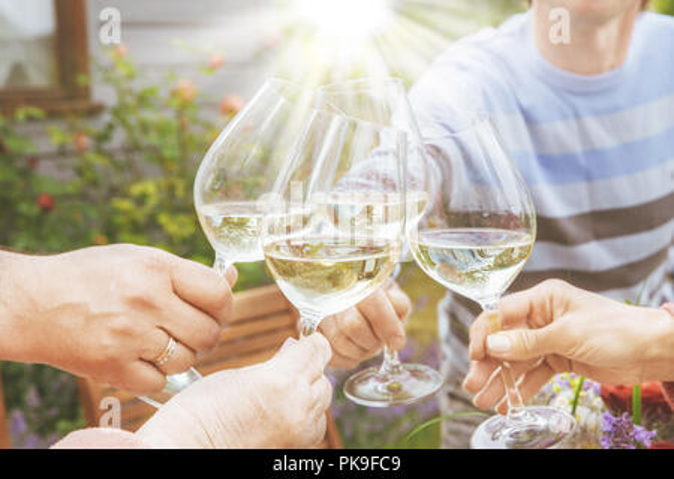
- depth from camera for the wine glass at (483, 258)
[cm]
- 68.8 centimeters
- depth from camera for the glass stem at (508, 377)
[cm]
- 73.7 centimeters
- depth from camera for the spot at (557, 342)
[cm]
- 73.4 centimeters
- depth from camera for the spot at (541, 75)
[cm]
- 109.9 centimeters
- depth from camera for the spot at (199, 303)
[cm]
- 68.7 centimeters
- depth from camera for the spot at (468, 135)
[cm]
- 69.7 centimeters
